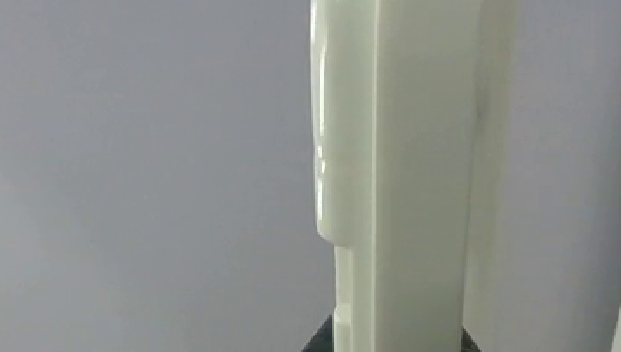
Q: The point at 287,298: how much farther than the point at 460,88?
Options: 278.9cm | 72.4cm | 142.1cm
A: 72.4cm
Q: The point at 37,32: how much farther than the point at 406,307?
Options: 72.2cm | 156.6cm
A: 72.2cm
Q: Work out how far the point at 37,32 is from the point at 75,309.
Options: 41.0cm | 89.3cm | 60.5cm | 27.8cm
A: 27.8cm
Q: Let me know the depth of the point at 581,230.
Options: 182.2cm | 83.4cm
A: 83.4cm
Q: From this vantage point, how far off is the point at 160,330?
Options: 156.3cm | 78.3cm
A: 78.3cm
Q: Say the depth of the point at 75,309.
Options: 37.7cm | 77.9cm | 8.9cm | 18.3cm
A: 77.9cm
